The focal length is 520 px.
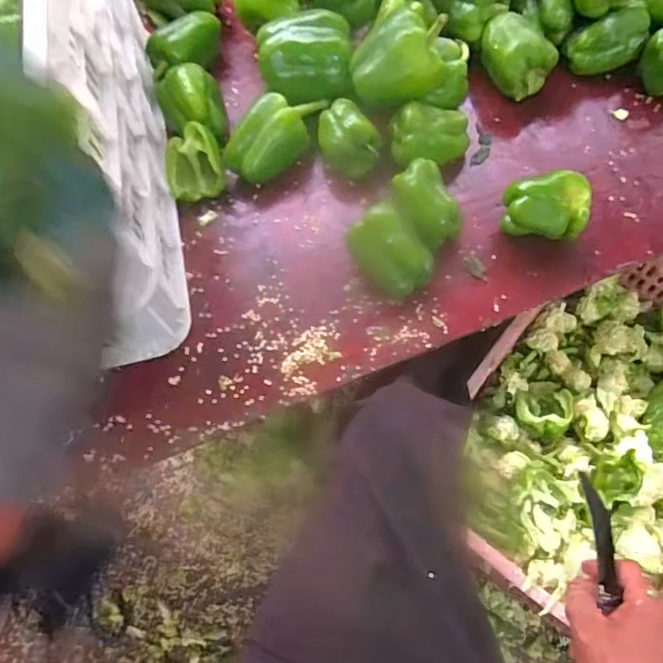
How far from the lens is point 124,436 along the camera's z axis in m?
0.582

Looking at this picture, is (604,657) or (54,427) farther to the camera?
(604,657)

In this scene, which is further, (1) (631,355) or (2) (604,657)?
(1) (631,355)

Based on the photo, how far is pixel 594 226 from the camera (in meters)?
0.650

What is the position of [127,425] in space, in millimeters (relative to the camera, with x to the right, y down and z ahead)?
(-218, 106, 584)

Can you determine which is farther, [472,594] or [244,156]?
[244,156]

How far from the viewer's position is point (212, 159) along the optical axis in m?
0.678

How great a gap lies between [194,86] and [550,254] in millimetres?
477

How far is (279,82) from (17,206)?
1.786 ft

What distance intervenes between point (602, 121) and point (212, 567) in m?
0.890

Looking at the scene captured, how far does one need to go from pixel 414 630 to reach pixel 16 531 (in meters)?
0.373

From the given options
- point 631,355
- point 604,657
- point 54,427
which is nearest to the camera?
point 54,427

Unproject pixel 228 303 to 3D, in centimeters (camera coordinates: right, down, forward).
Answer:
(-11.6, -2.8, 63.6)

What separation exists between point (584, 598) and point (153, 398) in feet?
1.580

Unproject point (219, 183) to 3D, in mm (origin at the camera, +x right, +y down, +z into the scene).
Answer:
(-132, -176, 684)

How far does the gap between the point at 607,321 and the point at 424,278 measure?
0.344 m

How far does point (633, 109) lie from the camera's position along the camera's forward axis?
72.8cm

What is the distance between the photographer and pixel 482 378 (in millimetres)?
667

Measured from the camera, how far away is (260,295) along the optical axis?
0.636 metres

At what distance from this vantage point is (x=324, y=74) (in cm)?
69.4

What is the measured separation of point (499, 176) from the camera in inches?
27.32

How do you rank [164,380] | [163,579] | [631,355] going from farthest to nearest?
[163,579]
[631,355]
[164,380]

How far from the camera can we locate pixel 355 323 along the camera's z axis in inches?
24.10
